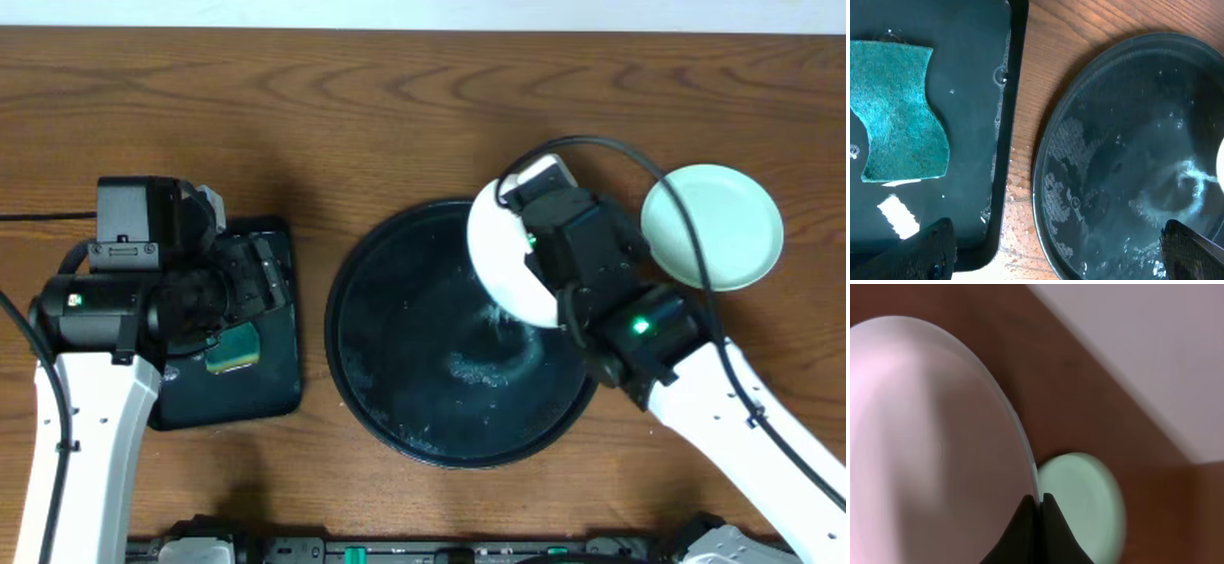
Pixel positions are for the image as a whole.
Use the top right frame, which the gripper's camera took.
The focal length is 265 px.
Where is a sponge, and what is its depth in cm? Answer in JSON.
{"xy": [893, 111], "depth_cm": 21.2}
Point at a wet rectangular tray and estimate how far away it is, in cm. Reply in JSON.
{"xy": [980, 42], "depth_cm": 25.7}
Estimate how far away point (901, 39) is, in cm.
23.2
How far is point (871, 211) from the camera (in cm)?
23.9
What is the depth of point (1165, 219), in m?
0.369
